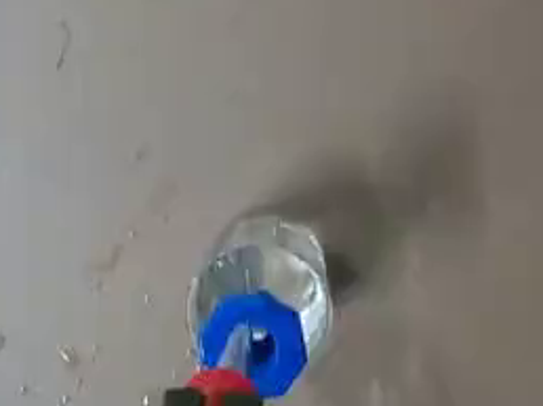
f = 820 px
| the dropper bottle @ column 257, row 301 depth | 273 millimetres |
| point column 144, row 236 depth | 372 millimetres |
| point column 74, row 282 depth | 376 millimetres |
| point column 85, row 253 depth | 374 millimetres |
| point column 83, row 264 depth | 375 millimetres |
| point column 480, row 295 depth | 376 millimetres |
